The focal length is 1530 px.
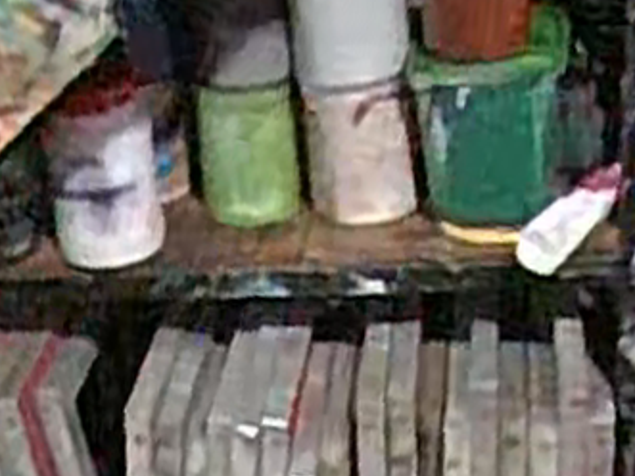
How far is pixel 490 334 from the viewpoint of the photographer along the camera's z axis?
1.46 meters

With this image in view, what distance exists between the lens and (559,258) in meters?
1.31

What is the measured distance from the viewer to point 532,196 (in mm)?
1444

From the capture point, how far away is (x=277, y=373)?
1.56 meters

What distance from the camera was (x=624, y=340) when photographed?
4.531 ft

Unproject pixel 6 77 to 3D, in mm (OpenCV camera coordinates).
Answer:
(-227, -117, 1109)

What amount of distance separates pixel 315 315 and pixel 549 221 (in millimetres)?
304

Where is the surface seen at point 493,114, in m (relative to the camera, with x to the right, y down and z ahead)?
(0.149, -0.105, 1.334)

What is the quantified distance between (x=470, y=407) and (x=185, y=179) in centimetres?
34.7

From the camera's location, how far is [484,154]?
136.5cm

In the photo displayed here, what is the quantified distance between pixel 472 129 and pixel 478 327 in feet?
0.69

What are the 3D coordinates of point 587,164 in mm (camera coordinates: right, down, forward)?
(245, -66, 1431)

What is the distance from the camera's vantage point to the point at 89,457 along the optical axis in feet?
4.94

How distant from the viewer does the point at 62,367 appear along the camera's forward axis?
58.04 inches

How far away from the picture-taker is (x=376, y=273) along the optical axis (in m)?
1.38

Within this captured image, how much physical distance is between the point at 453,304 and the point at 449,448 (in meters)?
0.13

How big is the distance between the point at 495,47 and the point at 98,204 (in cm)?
43.5
